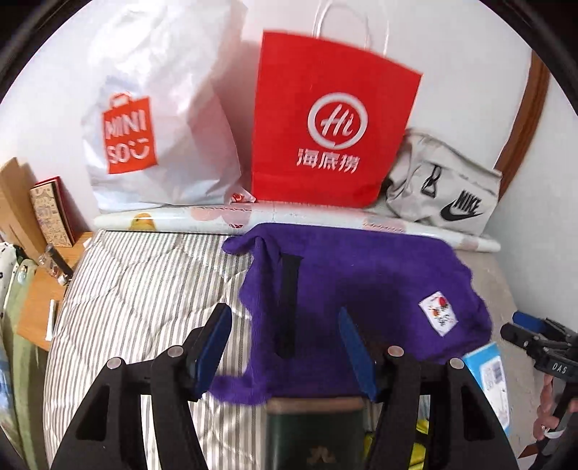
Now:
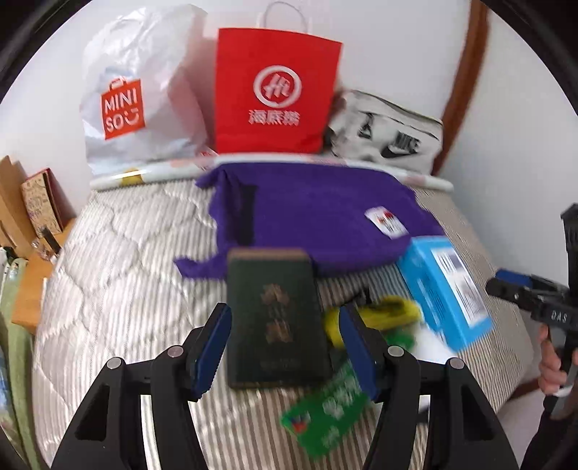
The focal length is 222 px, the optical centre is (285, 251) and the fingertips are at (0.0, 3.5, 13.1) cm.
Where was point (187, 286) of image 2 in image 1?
[214, 404]
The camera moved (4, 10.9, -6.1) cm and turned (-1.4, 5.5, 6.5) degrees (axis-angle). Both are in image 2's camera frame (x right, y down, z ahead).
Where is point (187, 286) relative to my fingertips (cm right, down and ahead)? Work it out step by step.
Same point in image 1: (214, 404)
Lens distortion: too large to triangulate
Depth by eye ~ 23.6 cm
Right of the camera ~ -11.3 cm
Down from the camera ~ 4.1 cm
Offset = (right, down, depth) - fingertips = (-11.3, 4.1, 23.6) - (0.0, 3.5, 13.1) = (-11.3, 0.6, 10.5) cm
Between the fingers? no
